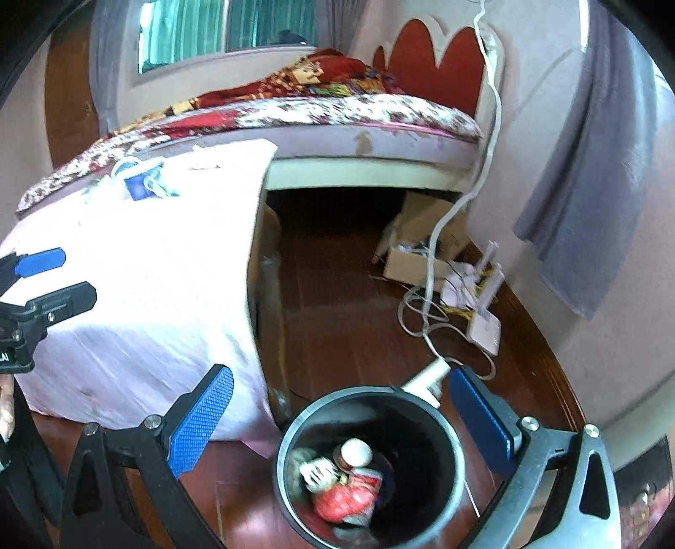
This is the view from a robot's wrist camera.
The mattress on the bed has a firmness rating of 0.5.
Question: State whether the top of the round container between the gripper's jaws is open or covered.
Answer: Open, with no lid

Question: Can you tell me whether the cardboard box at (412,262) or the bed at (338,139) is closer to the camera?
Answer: bed

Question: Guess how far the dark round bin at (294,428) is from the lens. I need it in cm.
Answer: 28.7

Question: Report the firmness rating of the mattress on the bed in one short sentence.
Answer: The mattress has a firmness rating of 0.5.

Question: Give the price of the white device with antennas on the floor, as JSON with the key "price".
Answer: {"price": "can't tell from the photo"}

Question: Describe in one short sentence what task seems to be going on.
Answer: A gripper seems to be picking up or moving a dark bin with some rubbish in it.

